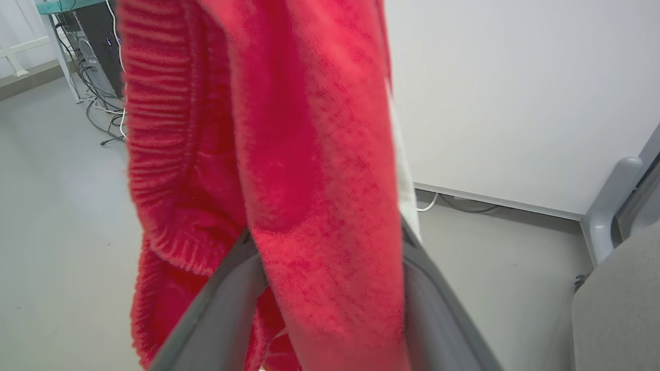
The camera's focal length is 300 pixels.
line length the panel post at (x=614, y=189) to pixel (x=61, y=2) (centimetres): 195.0
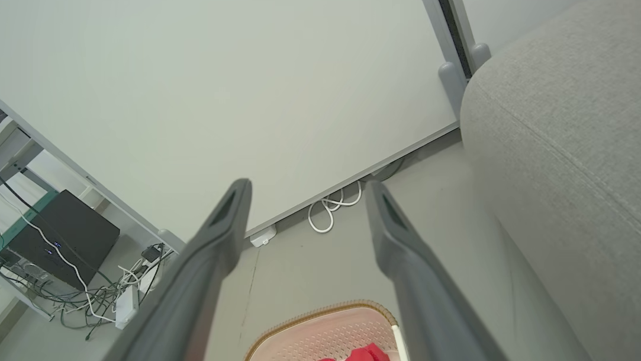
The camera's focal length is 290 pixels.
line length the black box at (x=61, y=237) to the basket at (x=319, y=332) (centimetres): 183.2
